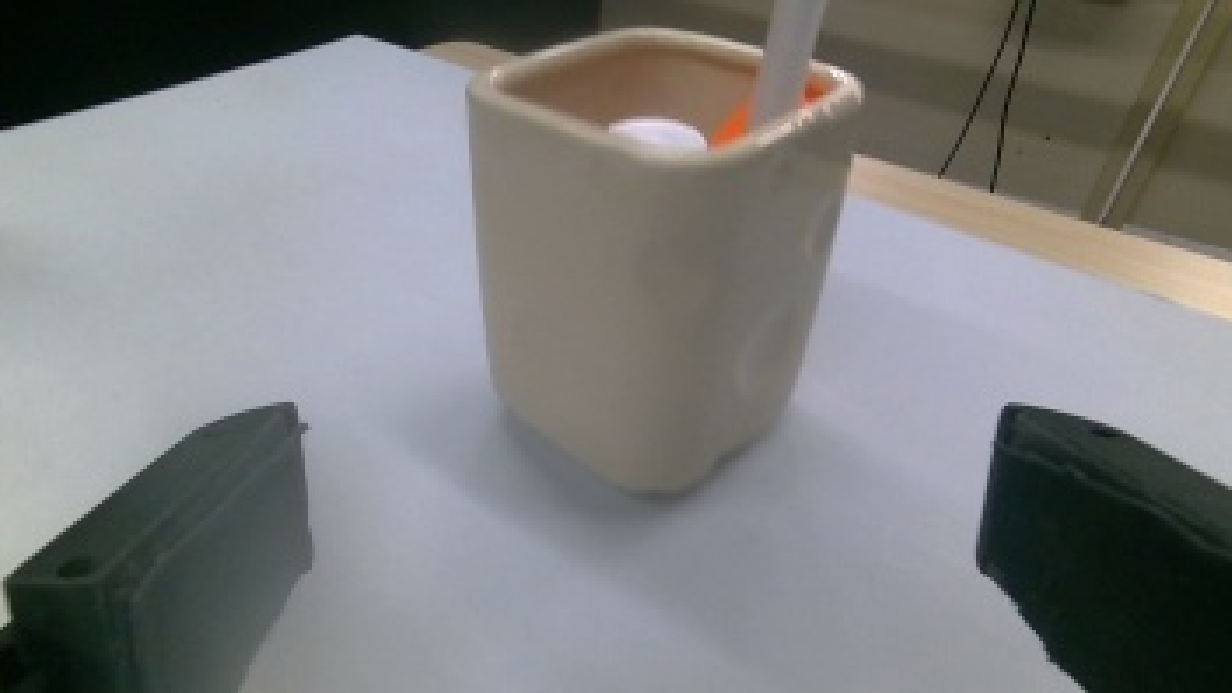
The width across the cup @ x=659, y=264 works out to 9.4 centimetres.
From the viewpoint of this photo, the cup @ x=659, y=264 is 16.8 centimetres away.
